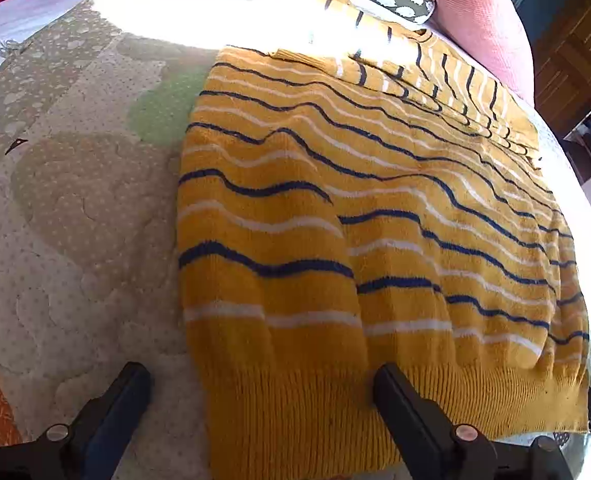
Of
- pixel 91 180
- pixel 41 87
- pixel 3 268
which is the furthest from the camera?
pixel 41 87

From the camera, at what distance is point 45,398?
7.4 centimetres

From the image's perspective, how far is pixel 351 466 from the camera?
0.090 meters

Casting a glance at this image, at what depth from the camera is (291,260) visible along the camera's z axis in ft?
0.387

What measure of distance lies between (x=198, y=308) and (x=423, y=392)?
0.307 feet

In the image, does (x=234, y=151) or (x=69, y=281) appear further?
(x=234, y=151)

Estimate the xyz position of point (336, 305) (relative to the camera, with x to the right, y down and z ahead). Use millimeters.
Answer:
(15, 23, 110)

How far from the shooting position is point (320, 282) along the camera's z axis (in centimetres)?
11.3

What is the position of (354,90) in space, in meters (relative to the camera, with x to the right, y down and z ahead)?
(0.050, -0.124, 0.239)

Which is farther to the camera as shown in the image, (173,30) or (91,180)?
(173,30)

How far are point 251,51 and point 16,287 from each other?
23.7 centimetres

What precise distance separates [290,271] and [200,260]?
0.032m

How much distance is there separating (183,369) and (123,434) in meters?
0.034

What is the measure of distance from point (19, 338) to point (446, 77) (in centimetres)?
45.3

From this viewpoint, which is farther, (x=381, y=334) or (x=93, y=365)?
(x=381, y=334)

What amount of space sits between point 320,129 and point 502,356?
0.172m

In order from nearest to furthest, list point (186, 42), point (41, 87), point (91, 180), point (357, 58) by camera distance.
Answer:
1. point (91, 180)
2. point (41, 87)
3. point (186, 42)
4. point (357, 58)

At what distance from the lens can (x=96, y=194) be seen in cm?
12.0

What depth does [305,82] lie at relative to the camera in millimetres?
220

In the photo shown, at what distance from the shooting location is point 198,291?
10.3 centimetres

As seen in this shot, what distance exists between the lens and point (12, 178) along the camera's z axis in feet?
0.339

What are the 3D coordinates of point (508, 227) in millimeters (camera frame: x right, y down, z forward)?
(174, -16, 217)

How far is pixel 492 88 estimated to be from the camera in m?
0.337
